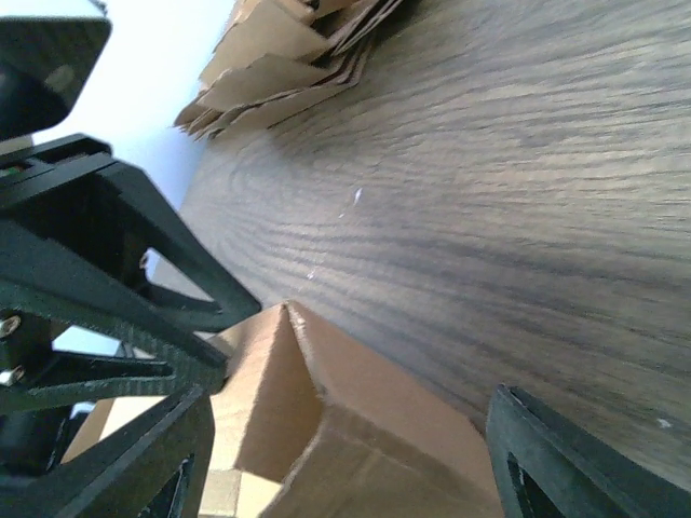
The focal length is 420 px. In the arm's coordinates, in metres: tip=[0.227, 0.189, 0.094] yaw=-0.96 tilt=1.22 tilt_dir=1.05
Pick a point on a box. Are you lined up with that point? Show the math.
Box: pixel (329, 434)
Spot straight below the gripper: (350, 411)
Gap right in the image ≈ 0.002 m
Gap up in the image ≈ -0.006 m
Image right, in the arm's axes = (cos(yaw), sin(yaw)) = (cos(-0.96), sin(-0.96)) = (0.574, -0.819)
Image up, in the arm's axes = (-sin(yaw), cos(yaw)) = (0.819, 0.574)
Move = gap right × image right + gap up × image up = 0.002 × (0.574, -0.819) + (-0.006) × (0.819, 0.574) = (-0.004, -0.005) m
Target = tip + move = (0.227, 0.189) + (-0.004, -0.005) = (0.223, 0.184) m
Length of the move = √((-0.004)² + (-0.005)²) = 0.006 m
Lined up (within 0.02 m)? 0.006 < 0.02, so yes
